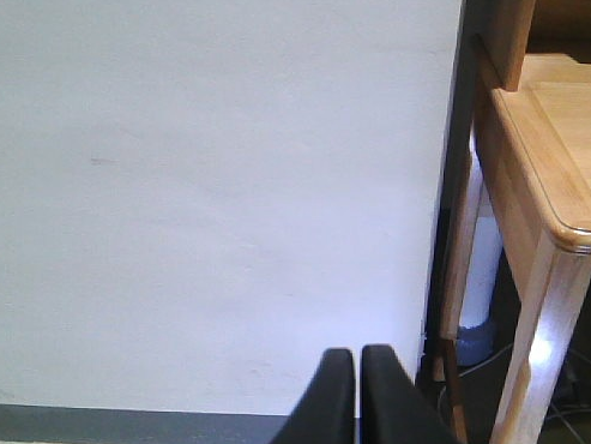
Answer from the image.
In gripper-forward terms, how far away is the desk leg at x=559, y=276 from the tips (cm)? 37.7cm
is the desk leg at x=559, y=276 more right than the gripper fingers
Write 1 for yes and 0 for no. 1
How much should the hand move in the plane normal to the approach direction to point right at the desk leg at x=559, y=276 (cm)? right: 18.6cm, down: 15.6cm
